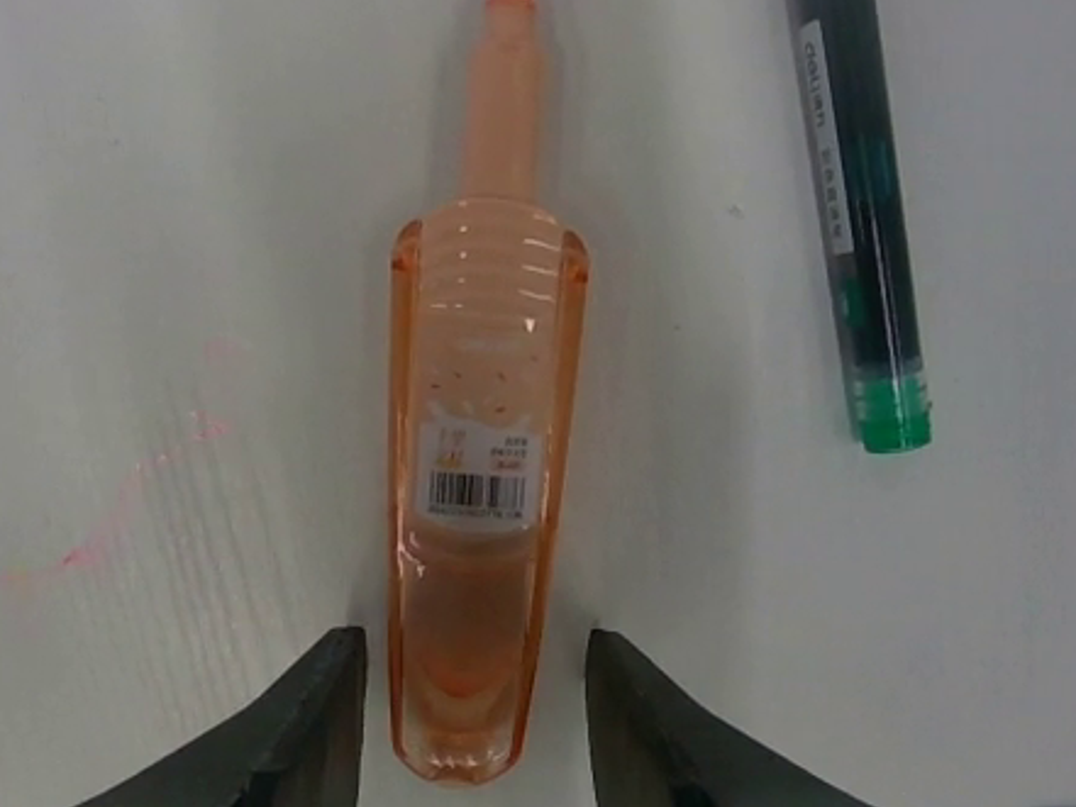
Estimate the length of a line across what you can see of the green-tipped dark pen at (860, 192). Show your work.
True size: about 1.1 cm
Edge pixels: (816, 198), (898, 187)
Apparent size = sqrt((898 - 816)^2 + (198 - 187)^2) = 83 px
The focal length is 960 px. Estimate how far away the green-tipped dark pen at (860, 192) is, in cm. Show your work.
Distance = focal length * true size / apparent size = 960 * 1.1 / 83 = 12.7 cm
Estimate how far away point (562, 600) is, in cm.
15.0
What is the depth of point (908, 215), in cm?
13.4
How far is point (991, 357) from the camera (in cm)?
13.9
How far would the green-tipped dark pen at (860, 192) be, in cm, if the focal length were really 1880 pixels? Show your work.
Distance = focal length * true size / apparent size = 1880 * 1.1 / 83 = 24.9 cm
